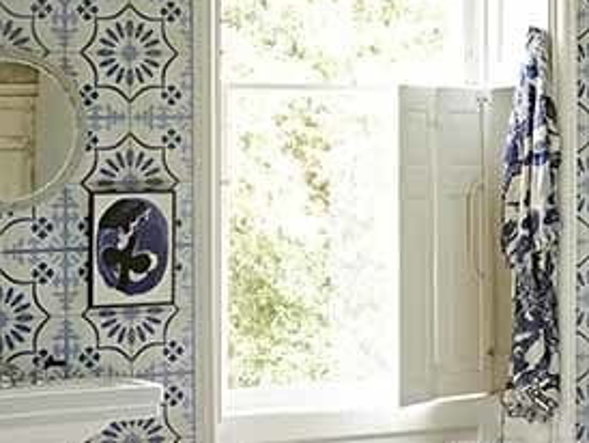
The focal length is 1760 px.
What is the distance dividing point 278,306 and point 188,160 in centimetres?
86

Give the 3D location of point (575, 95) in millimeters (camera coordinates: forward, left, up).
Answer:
(6441, -1035, 466)

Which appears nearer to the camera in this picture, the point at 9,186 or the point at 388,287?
the point at 9,186

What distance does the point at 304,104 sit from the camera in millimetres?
6568

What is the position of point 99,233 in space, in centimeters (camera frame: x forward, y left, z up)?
(578, 63, -4)

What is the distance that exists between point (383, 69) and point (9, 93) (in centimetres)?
164

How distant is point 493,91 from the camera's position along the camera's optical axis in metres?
6.73

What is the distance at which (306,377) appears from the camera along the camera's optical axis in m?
6.60

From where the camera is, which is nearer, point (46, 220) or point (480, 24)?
point (46, 220)

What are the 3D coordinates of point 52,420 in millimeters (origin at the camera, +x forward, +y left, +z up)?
(5225, 707, -584)

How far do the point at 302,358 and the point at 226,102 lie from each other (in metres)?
0.99

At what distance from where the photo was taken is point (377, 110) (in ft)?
21.8

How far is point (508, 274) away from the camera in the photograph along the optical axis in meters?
6.71

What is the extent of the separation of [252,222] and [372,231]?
0.50m

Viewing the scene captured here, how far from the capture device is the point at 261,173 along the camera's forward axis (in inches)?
256

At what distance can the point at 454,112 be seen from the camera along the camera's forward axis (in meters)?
6.62

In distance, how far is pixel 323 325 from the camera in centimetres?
661

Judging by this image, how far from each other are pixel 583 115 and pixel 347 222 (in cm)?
98

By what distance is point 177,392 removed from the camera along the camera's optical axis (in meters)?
5.89

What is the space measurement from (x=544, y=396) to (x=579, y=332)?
27 centimetres
